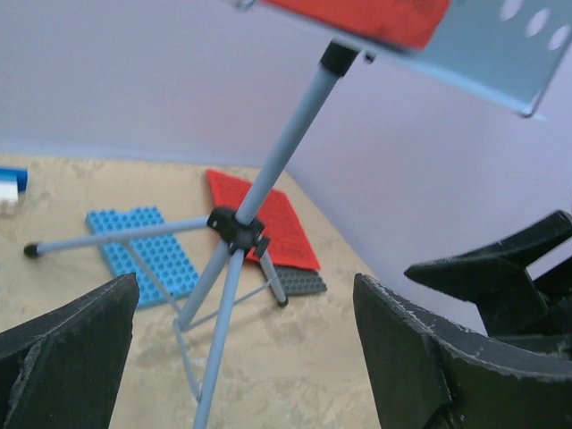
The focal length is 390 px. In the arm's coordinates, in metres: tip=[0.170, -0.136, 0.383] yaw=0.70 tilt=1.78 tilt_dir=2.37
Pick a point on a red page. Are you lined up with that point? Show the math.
Red page: pixel (398, 22)
Going straight down, the gripper lands: below the picture
Error right in the picture ≈ 0.053 m
Error up in the picture ≈ 0.159 m
Picture right, in the arm's axes = (cos(yaw), sin(yaw)) = (cos(0.70), sin(0.70)) = (0.765, 0.644)
Picture up, in the arm's axes = (-sin(yaw), cos(yaw)) = (-0.644, 0.765)
Move = error right · picture right + error up · picture up = 0.053 · (0.765, 0.644) + 0.159 · (-0.644, 0.765) = (-0.062, 0.156) m
Target = tip + move = (0.170, -0.136) + (-0.062, 0.156) = (0.108, 0.020) m
Length of the move = √((-0.062)² + 0.156²) = 0.168 m
Lined up (within 0.02 m)? 0.168 ≥ 0.02, so no
